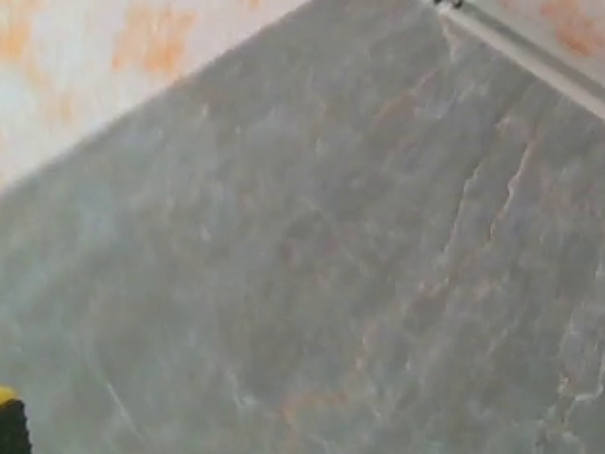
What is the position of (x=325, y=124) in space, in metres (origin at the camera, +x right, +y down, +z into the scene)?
(0.014, -0.060, 0.438)

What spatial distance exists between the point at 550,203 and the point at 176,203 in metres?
0.212

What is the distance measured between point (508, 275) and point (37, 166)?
1.063ft

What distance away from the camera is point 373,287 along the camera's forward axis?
0.357 meters

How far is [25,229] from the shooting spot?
1.558ft

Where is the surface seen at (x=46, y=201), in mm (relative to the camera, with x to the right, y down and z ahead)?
(-157, -17, 486)

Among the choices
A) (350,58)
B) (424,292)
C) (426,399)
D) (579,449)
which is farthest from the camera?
(350,58)

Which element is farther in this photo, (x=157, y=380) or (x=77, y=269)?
(x=77, y=269)

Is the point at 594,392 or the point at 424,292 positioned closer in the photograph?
the point at 594,392

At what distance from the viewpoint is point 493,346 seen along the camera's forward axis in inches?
12.43

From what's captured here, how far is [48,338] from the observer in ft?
1.353

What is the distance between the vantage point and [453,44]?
0.441m

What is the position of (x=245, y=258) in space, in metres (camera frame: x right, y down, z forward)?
(-0.029, 0.015, 0.397)

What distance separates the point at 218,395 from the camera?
35.2 cm

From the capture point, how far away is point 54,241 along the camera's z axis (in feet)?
1.506

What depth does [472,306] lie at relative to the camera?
33.1cm

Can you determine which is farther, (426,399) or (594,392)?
(426,399)

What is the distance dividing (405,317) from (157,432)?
0.121 meters

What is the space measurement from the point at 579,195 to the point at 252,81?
233 mm

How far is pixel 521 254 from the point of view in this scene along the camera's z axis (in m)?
0.337

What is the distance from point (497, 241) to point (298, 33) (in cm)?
23.1

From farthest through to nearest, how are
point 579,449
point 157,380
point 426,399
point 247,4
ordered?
point 247,4, point 157,380, point 426,399, point 579,449

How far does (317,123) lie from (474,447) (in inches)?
8.50
